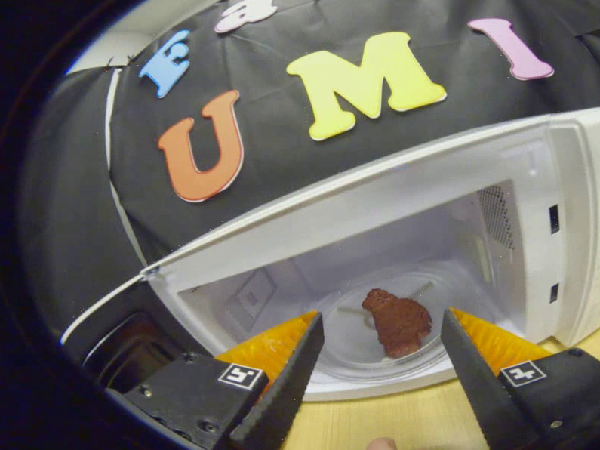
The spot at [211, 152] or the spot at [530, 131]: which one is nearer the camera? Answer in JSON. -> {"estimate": "spot at [530, 131]"}
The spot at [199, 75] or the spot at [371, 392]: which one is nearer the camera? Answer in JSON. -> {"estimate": "spot at [371, 392]"}
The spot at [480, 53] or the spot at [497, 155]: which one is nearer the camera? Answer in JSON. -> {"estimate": "spot at [497, 155]"}
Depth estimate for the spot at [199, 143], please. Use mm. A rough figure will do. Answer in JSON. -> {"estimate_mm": 619}
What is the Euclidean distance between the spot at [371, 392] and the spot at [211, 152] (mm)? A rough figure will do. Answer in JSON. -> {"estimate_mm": 680}
